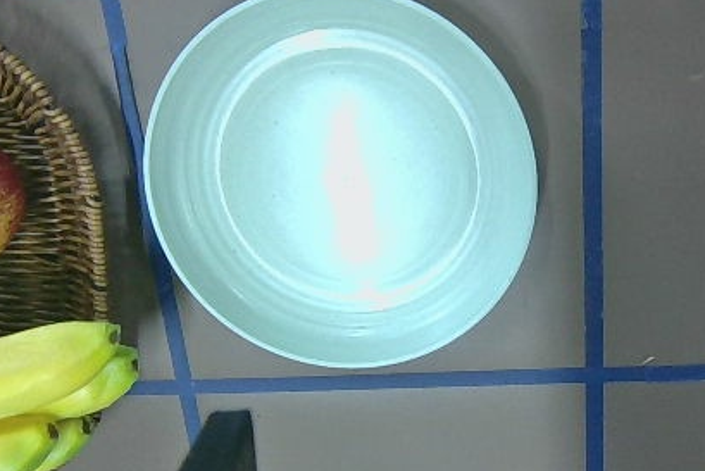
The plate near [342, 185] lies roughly 27.0 cm from the fingertips.
